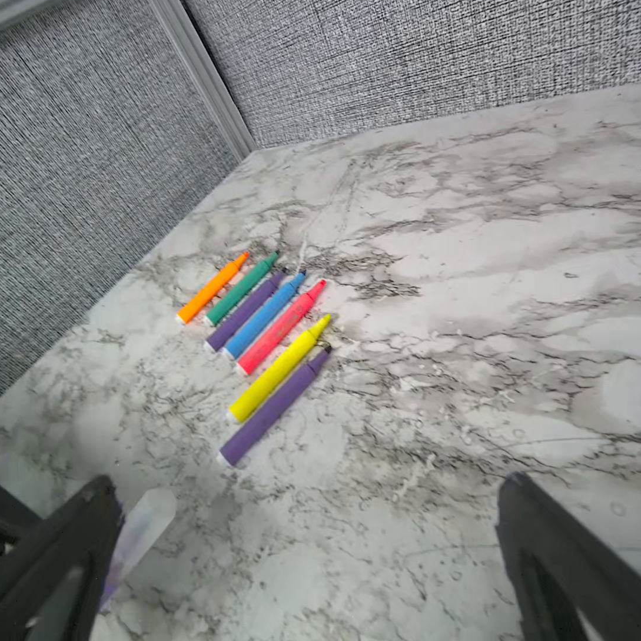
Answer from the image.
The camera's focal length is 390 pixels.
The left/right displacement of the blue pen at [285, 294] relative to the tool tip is 3.2 cm to the left.
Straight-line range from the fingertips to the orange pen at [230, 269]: 43.6 cm.
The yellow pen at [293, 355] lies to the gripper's left.
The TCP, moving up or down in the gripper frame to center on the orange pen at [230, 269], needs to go 13.2 cm down.
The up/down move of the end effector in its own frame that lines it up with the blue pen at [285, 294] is 11.5 cm down.
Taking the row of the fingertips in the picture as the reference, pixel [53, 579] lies below it.
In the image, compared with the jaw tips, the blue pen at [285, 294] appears higher.
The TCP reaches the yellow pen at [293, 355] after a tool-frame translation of 1.9 cm to the left, 12.6 cm down and 22.3 cm forward.
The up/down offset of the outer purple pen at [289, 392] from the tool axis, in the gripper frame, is 13.3 cm down.
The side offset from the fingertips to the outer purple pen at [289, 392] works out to 2.1 cm to the left.
